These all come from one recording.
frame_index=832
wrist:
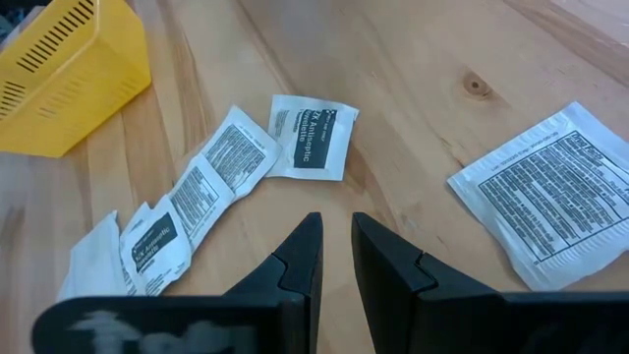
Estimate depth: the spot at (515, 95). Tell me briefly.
Around 5.3 in.
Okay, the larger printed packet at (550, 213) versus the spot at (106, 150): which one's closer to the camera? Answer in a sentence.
That would be the larger printed packet at (550, 213).
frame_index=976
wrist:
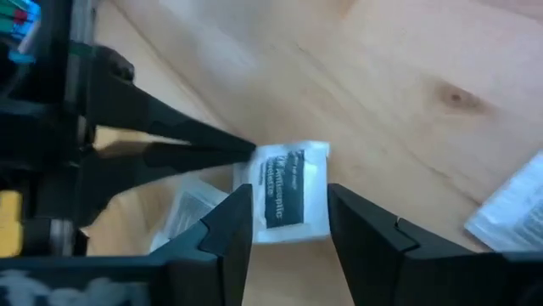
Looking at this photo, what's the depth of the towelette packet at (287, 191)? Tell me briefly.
Estimated at 4.7 in.
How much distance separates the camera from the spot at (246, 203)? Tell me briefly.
Estimated at 3.5 in.
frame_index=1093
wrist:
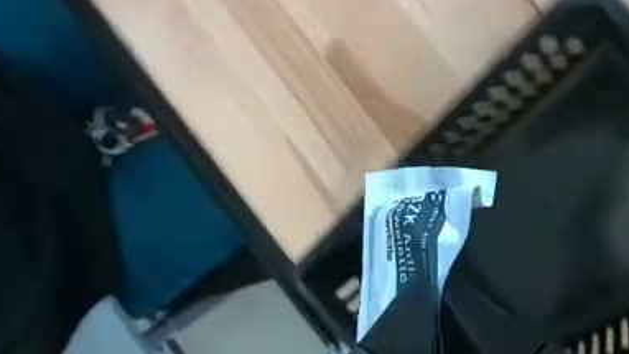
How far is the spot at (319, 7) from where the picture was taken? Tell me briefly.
Depth: 9.2 in.
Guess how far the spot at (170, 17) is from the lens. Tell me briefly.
Around 11.4 in.
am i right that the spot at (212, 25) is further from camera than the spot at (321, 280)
yes
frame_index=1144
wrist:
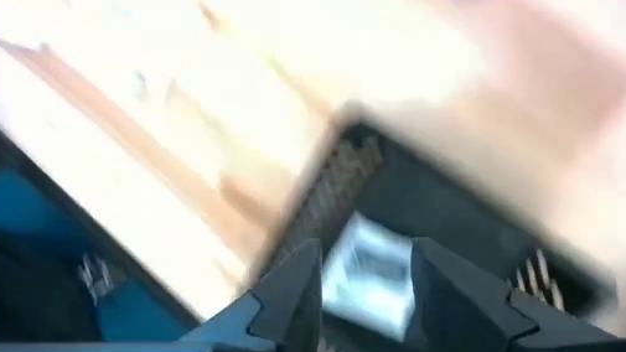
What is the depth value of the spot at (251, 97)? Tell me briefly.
Roughly 9.0 in.
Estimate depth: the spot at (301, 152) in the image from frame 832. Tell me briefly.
Estimated at 6.8 in.
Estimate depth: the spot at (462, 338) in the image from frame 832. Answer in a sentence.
The depth is 1.8 in.
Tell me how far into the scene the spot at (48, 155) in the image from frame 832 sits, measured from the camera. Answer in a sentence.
It's roughly 11.2 in from the lens.
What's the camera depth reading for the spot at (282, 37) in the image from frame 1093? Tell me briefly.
9.9 in from the camera.
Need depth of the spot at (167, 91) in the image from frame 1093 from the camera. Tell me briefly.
12.1 in, roughly.
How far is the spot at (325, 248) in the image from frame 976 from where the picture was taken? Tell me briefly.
Close to 4.6 in.
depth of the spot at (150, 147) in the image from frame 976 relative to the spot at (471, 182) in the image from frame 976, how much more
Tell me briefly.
By about 1.1 in.
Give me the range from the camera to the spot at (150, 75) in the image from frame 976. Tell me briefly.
8.7 in.
